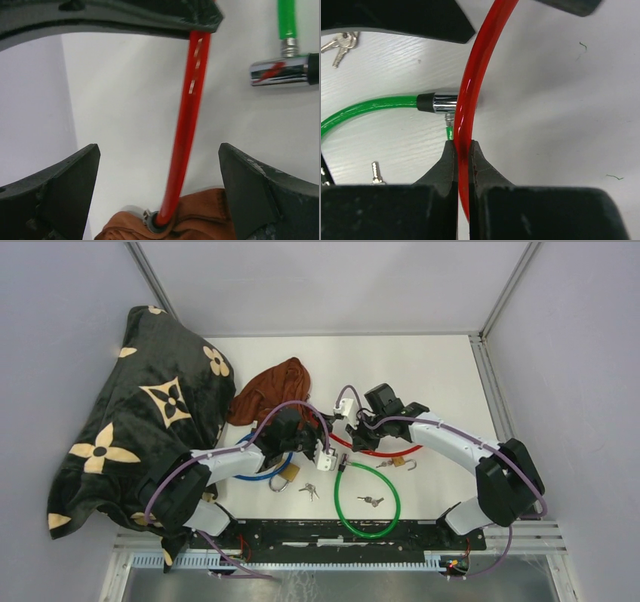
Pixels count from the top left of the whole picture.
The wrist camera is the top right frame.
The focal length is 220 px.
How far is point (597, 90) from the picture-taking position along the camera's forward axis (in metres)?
0.216

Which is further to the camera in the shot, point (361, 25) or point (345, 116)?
point (345, 116)

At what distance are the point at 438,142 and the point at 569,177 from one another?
14.4 cm

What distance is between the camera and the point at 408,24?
126mm

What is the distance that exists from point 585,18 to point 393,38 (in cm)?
18.7

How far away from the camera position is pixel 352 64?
22.1 cm

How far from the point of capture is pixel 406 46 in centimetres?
21.6

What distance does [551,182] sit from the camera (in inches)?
9.23

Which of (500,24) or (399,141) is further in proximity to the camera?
(399,141)

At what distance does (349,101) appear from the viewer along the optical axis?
229 mm

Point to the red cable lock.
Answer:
[476, 65]

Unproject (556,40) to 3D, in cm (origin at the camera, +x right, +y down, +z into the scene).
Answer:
(7.2, -7.5, 20.9)

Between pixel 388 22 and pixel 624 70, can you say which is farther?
pixel 624 70

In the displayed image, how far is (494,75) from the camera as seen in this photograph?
21.7 cm

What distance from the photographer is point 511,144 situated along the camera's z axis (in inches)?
9.02

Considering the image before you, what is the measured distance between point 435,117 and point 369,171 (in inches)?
4.12

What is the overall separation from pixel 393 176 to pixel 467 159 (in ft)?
0.561

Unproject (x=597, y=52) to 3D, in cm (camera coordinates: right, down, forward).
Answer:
(11.0, -6.3, 21.0)
